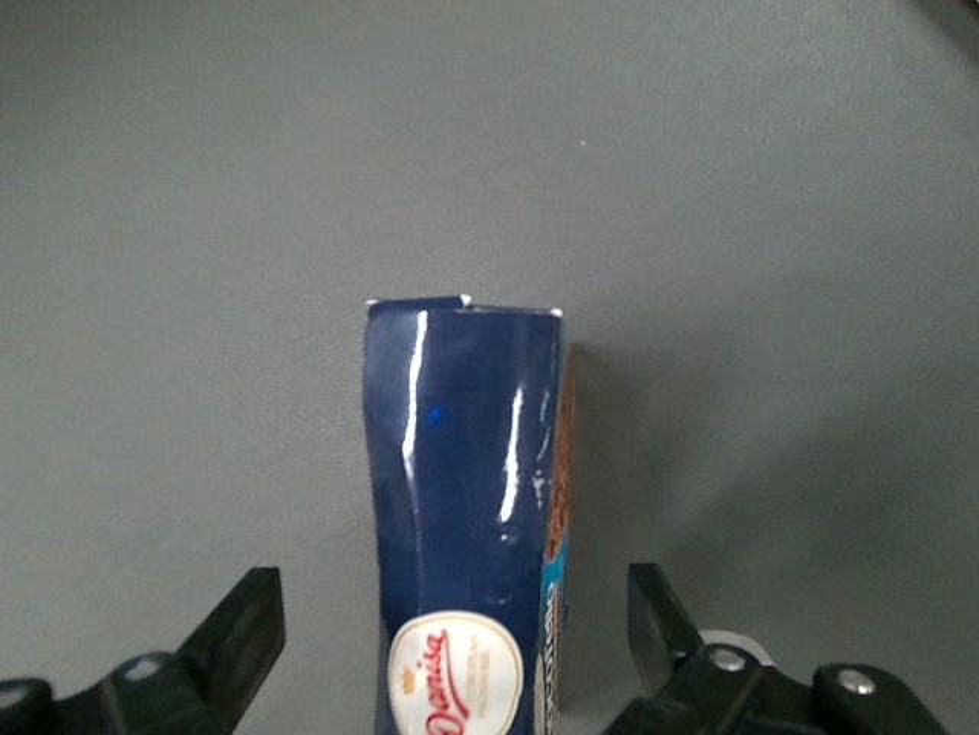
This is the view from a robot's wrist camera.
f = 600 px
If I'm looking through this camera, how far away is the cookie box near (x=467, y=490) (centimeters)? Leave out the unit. 12.6
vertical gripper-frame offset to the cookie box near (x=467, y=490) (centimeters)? up 3.4
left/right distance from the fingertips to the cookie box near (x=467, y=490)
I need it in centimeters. right 0.6
